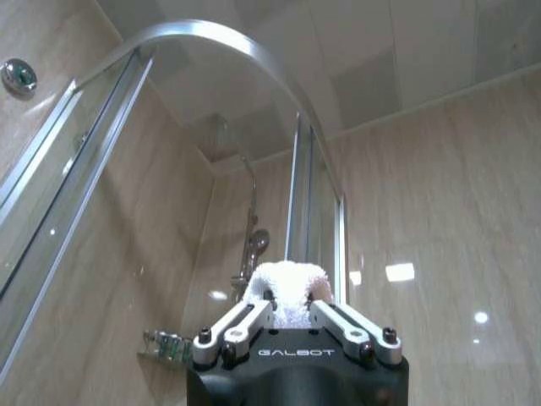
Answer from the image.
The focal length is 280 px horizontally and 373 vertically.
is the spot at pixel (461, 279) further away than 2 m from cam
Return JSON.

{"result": false}

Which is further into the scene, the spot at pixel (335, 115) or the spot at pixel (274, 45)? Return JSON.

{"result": "spot at pixel (335, 115)"}

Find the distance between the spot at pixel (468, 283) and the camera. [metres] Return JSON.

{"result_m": 0.935}

